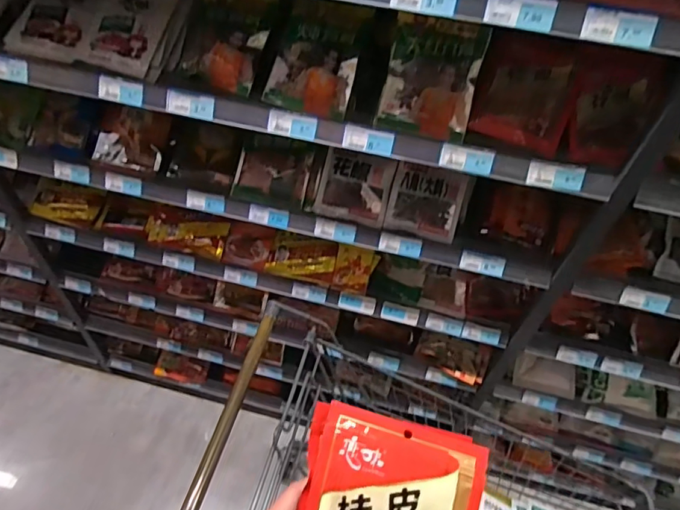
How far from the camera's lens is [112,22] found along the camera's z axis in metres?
0.756

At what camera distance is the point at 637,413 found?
117.1 cm

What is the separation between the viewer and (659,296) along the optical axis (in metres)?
0.850

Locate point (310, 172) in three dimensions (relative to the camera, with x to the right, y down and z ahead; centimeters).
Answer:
(-5.6, -15.8, 89.2)

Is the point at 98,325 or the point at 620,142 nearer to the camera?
the point at 620,142

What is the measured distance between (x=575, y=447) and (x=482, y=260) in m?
0.794

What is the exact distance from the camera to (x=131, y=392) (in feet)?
5.189

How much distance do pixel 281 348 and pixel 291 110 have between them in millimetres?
830

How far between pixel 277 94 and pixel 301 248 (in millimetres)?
411

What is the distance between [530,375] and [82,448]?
4.339 ft

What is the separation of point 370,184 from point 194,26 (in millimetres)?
404

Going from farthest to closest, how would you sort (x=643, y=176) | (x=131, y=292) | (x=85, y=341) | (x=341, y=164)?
(x=85, y=341)
(x=131, y=292)
(x=341, y=164)
(x=643, y=176)

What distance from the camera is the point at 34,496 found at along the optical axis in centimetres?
142.5

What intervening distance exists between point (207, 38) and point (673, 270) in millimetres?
874

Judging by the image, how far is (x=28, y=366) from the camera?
157.9cm

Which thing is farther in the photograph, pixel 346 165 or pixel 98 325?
pixel 98 325

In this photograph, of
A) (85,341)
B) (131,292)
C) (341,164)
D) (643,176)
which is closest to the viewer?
(643,176)

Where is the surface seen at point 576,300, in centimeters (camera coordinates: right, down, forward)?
(49.3, 9.0, 102.8)

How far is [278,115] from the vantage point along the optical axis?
29.04 inches

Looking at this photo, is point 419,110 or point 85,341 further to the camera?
point 85,341

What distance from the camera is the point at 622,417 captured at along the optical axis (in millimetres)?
1184

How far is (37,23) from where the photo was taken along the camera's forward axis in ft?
2.456

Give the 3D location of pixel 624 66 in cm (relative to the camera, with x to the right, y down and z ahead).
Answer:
(44.0, -29.5, 73.5)
